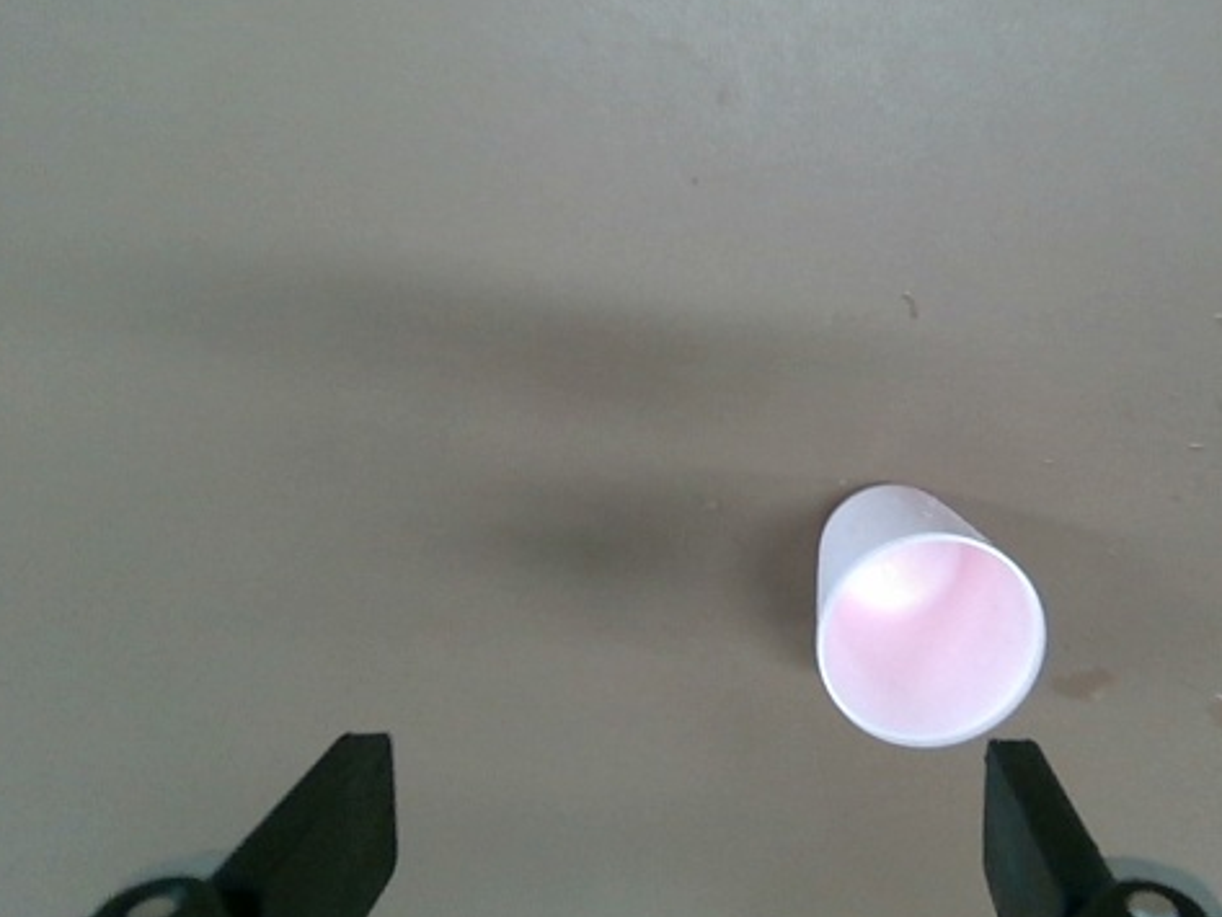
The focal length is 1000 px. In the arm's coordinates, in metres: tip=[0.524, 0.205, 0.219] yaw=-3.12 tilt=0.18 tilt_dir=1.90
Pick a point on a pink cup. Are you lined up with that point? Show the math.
Pink cup: at (931, 618)
Going straight down, the gripper lands at: (695, 393)
Offset right in the picture ≈ 0.089 m
Offset up in the picture ≈ -0.091 m
Picture right, in the arm's axes = (cos(yaw), sin(yaw)) = (cos(-3.12), sin(-3.12)) = (-1.000, -0.022)
Picture up, in the arm's axes = (-sin(yaw), cos(yaw)) = (0.022, -1.000)
Move = offset right · picture right + offset up · picture up = 0.089 · (-1.000, -0.022) + (-0.091) · (0.022, -1.000) = (-0.091, 0.089) m
New position = tip + move = (0.524, 0.205) + (-0.091, 0.089) = (0.433, 0.294) m
Length of the move = √((-0.091)² + 0.089²) = 0.127 m
Lined up (within 0.02 m)? 0.127 ≥ 0.02, so no
